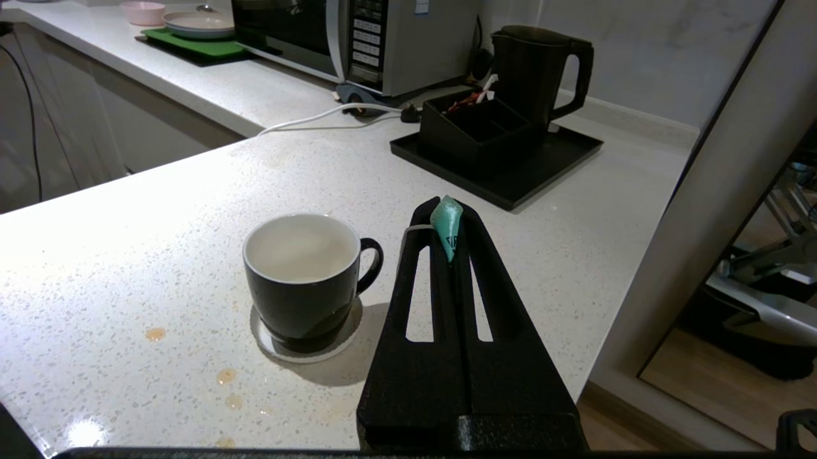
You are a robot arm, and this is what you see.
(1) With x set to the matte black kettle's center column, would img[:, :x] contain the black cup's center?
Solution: yes
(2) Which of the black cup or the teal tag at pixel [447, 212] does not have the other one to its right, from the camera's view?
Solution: the teal tag
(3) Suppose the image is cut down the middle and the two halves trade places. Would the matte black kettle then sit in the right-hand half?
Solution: no
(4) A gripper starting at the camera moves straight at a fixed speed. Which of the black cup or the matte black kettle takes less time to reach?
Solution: the black cup
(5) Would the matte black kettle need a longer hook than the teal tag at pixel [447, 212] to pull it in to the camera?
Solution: yes
